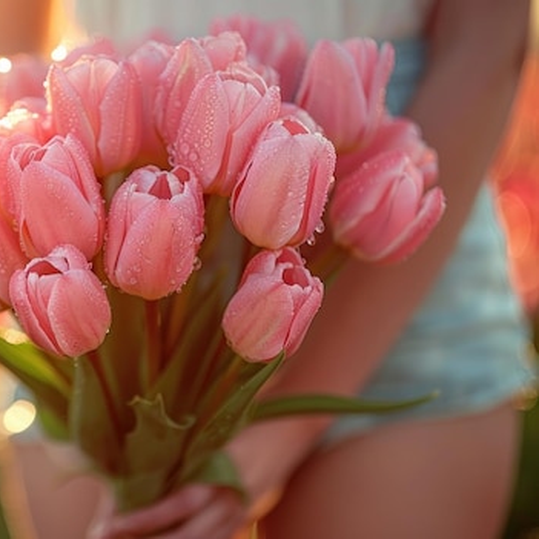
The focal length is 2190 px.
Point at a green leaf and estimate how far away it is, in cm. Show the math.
Position in the image: (330, 406)
Endpoints: (255, 409), (438, 393)
Span in pixels = sqrt((438 - 255)^2 + (409 - 393)^2) = 184 px
True span: about 8.0 cm
Distance from the camera = focal length * true span / span in pixels = 2190 * 8.0 / 184 = 95.2 cm
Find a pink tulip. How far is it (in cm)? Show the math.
Position in the image: (154, 232)
Endpoints: (138, 295), (169, 172)
Span in pixels = sqrt((169 - 138)^2 + (295 - 172)^2) = 127 px
True span: about 4.9 cm
Distance from the camera = focal length * true span / span in pixels = 2190 * 4.9 / 127 = 84.5 cm
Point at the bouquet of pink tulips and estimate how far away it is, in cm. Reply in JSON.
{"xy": [152, 231], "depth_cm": 84.1}
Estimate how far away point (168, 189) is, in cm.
86.0
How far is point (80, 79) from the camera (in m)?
0.89
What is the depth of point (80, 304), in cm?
84.4
